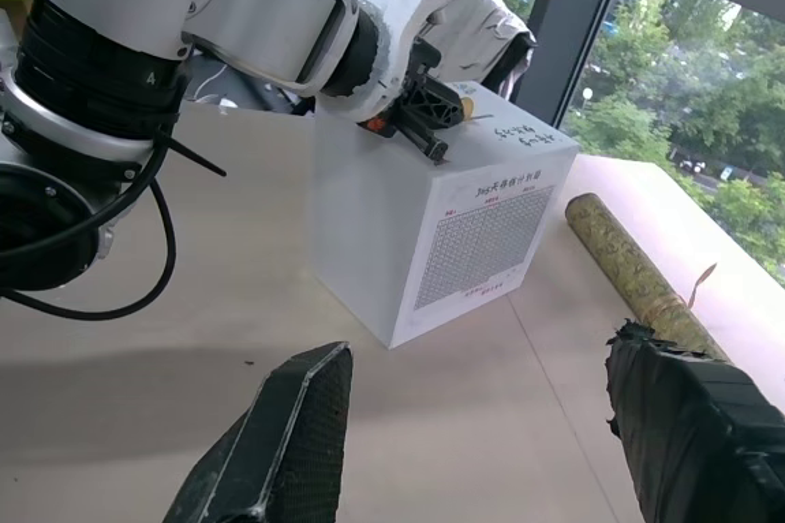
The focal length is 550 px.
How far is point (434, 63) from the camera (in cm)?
30.9
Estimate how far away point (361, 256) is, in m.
0.39
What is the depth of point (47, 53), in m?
0.21
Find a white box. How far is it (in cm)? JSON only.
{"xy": [419, 242], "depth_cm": 34.6}
